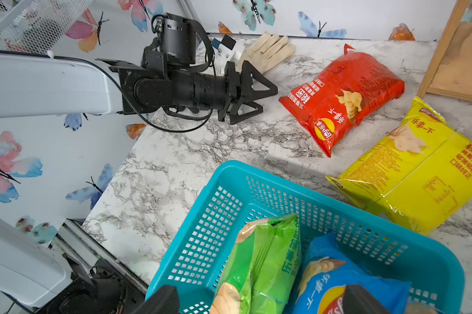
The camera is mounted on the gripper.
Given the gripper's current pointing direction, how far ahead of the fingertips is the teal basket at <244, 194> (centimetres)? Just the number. 29.8
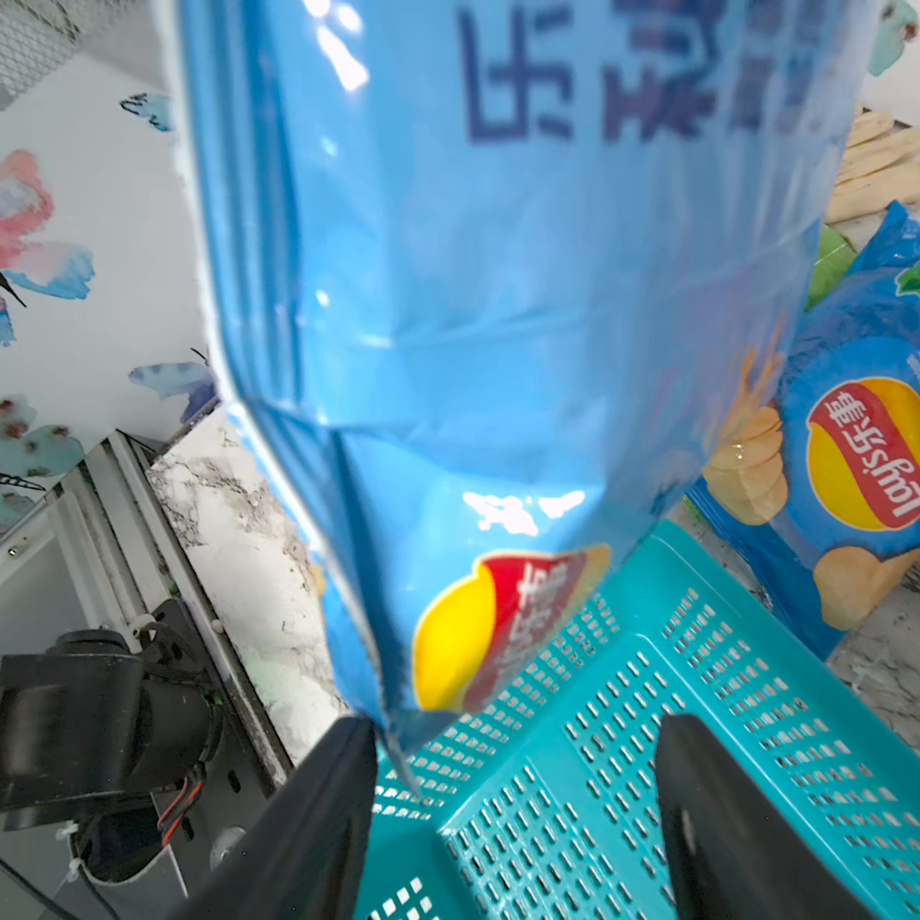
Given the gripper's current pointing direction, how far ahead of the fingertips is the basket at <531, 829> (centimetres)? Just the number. 12.3
